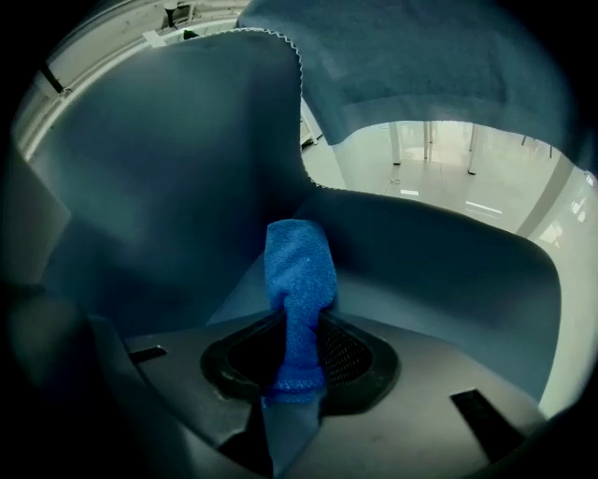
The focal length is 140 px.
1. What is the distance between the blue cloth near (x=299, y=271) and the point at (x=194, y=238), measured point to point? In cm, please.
13.3 cm
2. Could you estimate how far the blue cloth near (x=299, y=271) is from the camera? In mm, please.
107 mm
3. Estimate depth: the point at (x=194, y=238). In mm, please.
145 mm
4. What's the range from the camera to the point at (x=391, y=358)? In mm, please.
41 mm
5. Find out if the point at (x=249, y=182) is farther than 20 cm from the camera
no
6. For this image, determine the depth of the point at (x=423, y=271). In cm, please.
10.1 cm
